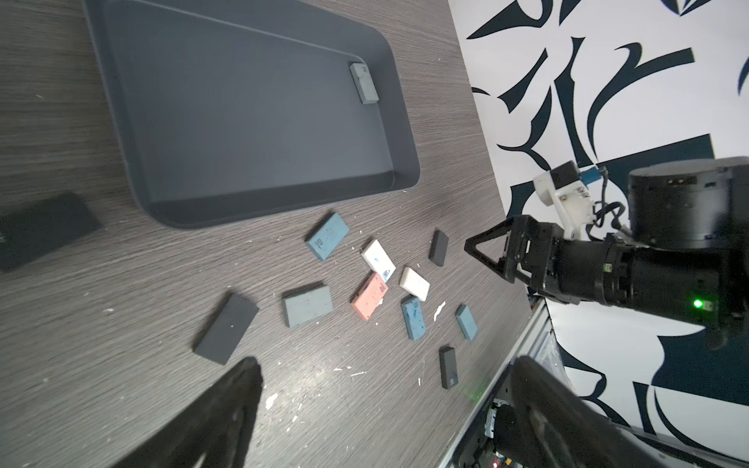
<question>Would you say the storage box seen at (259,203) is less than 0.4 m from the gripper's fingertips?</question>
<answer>Yes</answer>
